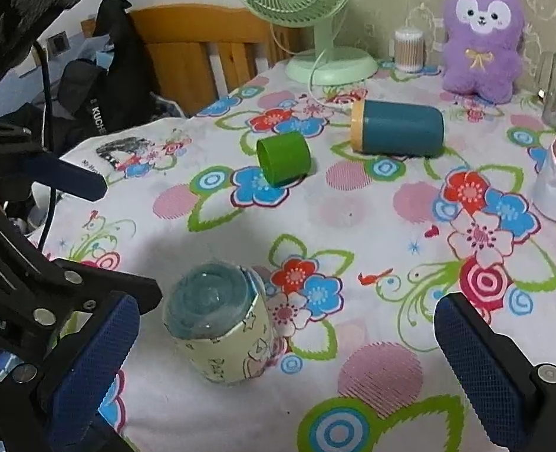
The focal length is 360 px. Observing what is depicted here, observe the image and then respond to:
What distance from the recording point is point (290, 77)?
2.065ft

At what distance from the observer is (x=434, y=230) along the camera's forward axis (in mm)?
321

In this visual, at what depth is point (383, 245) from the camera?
32.2 cm

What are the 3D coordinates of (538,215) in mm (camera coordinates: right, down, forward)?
(272, -5, 310)

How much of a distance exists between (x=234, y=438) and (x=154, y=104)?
1087 mm

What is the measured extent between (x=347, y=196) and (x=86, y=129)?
88.0cm

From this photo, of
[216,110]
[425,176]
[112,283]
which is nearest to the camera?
[112,283]

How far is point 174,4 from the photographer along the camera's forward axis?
0.848 m

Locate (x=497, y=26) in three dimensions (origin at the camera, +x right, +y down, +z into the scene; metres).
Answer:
(0.337, -0.297, 0.417)

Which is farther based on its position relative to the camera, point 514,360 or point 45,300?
point 45,300

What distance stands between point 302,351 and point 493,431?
20.1cm

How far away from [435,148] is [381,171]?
0.235ft

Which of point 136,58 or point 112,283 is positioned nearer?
point 112,283

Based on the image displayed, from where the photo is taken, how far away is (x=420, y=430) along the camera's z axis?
0.201m

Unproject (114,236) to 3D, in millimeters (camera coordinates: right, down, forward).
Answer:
(-185, 15, 382)

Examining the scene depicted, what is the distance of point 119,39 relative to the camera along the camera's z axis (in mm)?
865

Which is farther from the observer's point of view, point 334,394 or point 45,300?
point 334,394

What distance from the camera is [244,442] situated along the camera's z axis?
214 mm

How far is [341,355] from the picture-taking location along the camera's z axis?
253mm

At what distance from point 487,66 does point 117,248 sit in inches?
22.45

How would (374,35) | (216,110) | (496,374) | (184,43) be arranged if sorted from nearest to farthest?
1. (496,374)
2. (216,110)
3. (374,35)
4. (184,43)

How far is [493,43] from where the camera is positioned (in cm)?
42.9

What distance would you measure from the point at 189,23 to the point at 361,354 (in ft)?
3.005
